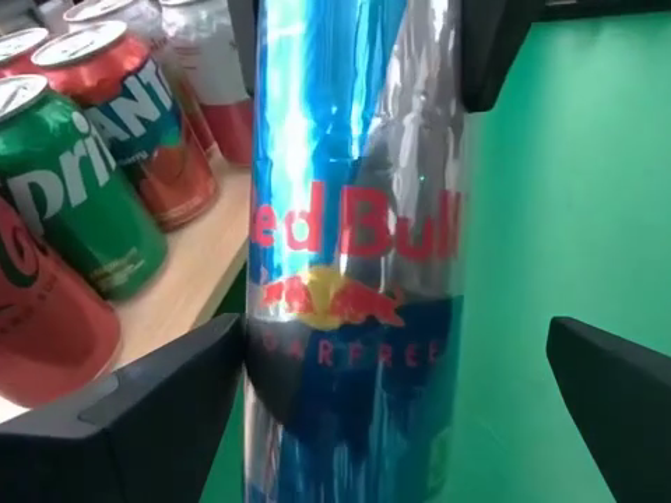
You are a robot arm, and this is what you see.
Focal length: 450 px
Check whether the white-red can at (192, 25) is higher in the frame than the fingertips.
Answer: yes
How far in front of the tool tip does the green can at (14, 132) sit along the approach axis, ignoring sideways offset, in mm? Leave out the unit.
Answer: 113
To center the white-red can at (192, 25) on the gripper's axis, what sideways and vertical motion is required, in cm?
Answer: left 11.1 / up 9.4
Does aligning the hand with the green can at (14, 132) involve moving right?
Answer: no
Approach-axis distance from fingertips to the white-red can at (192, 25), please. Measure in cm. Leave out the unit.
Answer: 20.8
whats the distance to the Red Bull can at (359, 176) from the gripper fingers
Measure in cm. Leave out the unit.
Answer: 4.5
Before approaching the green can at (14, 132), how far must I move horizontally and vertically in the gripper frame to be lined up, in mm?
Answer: left 165 / up 39
